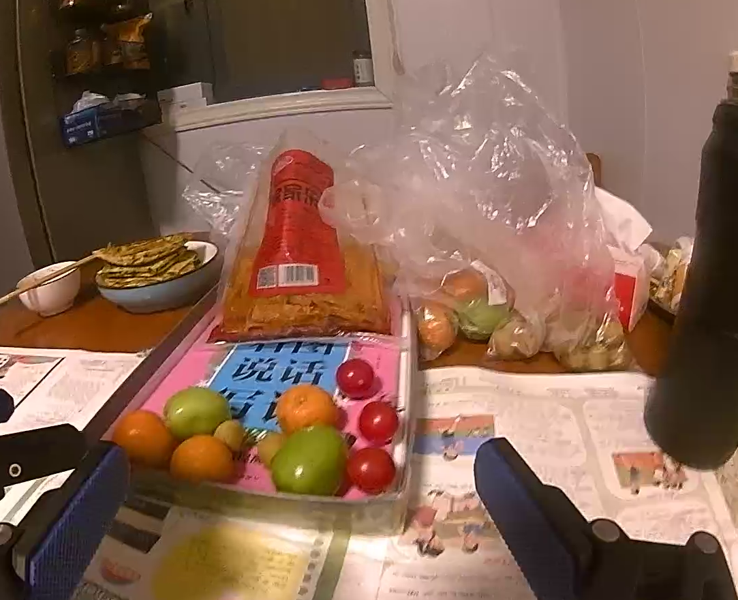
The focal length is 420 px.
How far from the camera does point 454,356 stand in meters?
0.40

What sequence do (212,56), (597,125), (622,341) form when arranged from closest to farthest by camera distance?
1. (622,341)
2. (597,125)
3. (212,56)

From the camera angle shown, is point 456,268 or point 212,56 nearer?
point 456,268

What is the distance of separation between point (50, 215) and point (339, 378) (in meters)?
0.99

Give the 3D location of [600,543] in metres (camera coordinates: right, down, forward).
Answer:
(0.048, 0.046, 0.063)

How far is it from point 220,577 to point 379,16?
4.703 feet

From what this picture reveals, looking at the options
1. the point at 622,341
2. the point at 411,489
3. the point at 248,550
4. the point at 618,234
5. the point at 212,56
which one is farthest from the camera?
the point at 212,56

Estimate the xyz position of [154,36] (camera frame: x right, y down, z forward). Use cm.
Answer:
(-76.6, -103.0, 120.9)

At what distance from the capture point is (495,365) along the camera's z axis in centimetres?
37.8

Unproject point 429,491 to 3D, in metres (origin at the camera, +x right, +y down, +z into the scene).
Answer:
(0.043, 0.123, 0.250)

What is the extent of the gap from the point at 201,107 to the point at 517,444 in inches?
56.36

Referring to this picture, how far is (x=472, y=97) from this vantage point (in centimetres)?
34.3

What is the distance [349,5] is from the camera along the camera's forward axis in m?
1.18

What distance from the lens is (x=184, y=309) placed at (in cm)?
50.9

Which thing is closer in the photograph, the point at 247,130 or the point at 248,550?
the point at 248,550

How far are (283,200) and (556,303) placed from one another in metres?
0.28

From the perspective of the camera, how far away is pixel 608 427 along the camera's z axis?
290mm

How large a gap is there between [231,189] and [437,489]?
48.5cm

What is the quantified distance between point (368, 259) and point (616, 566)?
0.39 m

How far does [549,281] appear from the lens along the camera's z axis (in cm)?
33.7

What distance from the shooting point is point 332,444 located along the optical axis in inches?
8.93

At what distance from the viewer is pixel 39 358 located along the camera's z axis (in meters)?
0.39
